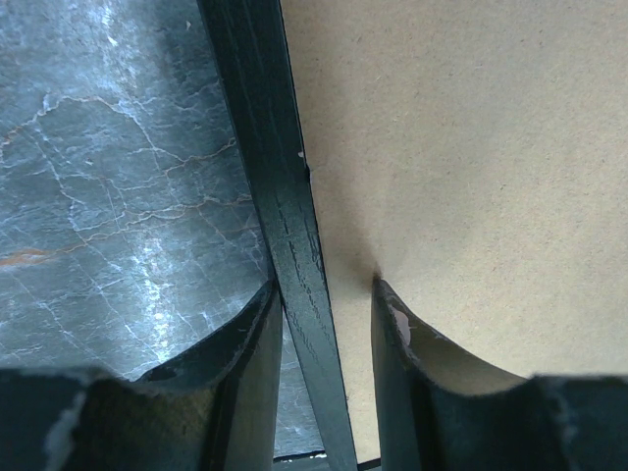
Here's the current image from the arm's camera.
I need the depth offset of pixel x=537, y=144 relative to pixel x=90, y=65, please. A rough figure will do.
Answer:
about 3 cm
How far does the camera sit from pixel x=403, y=356? A rough figure will do.
Answer:
about 8 cm
Pixel x=79, y=258 and pixel x=561, y=348: which is further from the camera?
Answer:
pixel x=561, y=348
